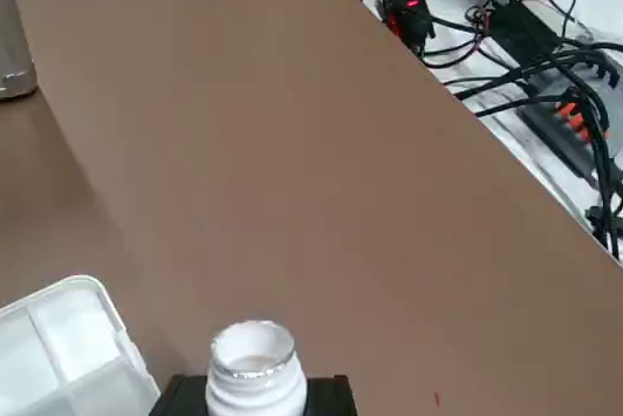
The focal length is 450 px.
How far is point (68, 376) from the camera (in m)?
0.22
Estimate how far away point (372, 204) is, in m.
0.35
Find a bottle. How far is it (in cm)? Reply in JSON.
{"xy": [257, 389], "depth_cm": 11.6}
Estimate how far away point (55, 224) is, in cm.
27.6
